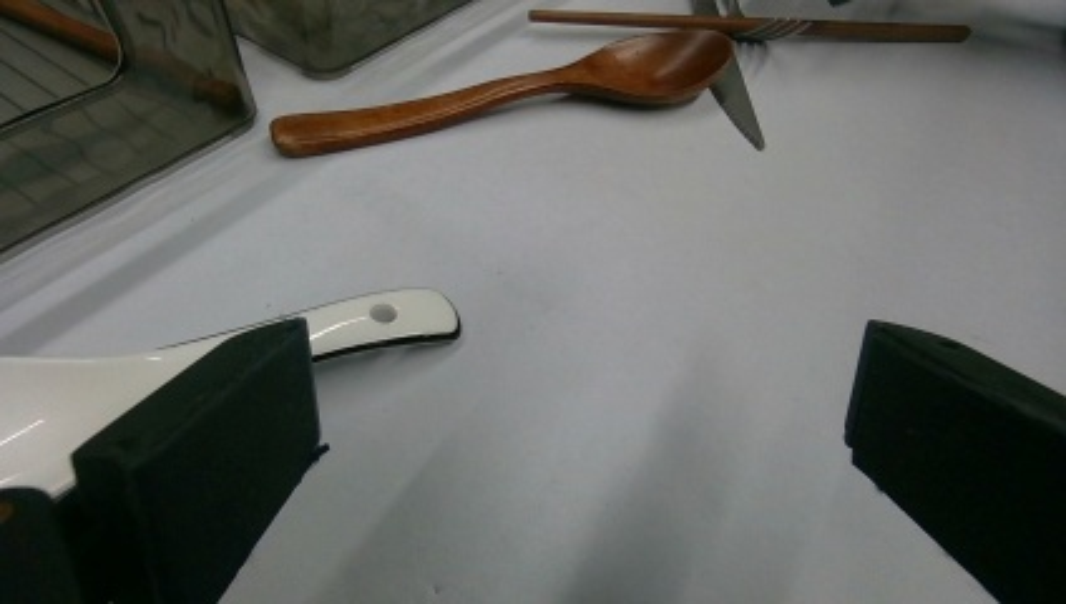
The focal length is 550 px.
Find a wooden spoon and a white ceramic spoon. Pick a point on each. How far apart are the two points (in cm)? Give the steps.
Wooden spoon: at (649, 69), depth ≈ 21.3 cm
White ceramic spoon: at (64, 396), depth ≈ 11.3 cm
Difference in the image plane ≈ 18.2 cm
Depth difference = 21.3 − 11.3 = 10.0 cm
Straight-line distance = √(difference in the image plane² + depth difference²) = √(18.2² + 10.0²) = 20.8 cm
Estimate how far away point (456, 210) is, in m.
0.173
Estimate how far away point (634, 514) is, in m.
0.122
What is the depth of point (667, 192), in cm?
19.2
